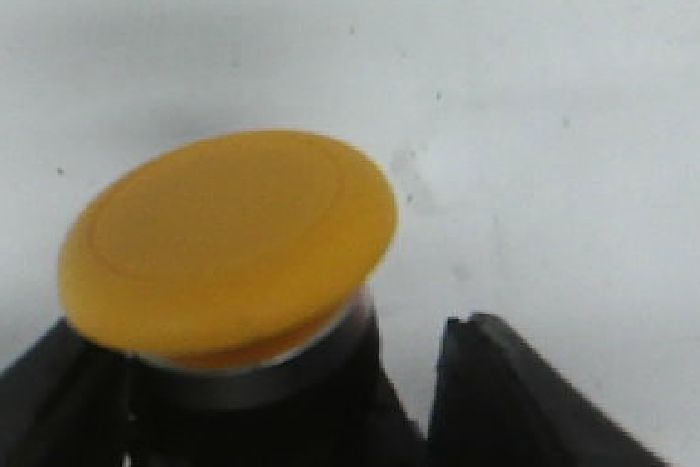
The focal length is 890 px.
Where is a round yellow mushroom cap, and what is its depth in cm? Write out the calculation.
Pixel: (217, 254)
Edges: (61, 277), (394, 222)
Span in pixels = √((394 - 61)² + (277 - 222)²) = 338 px
Physical span ≈ 4.0 cm
Distance from the camera = focal length × physical span / span in pixels = 890 × 4.0 / 338 = 10.5 cm
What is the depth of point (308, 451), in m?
0.105
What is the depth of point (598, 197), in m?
0.199
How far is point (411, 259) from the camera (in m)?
0.192
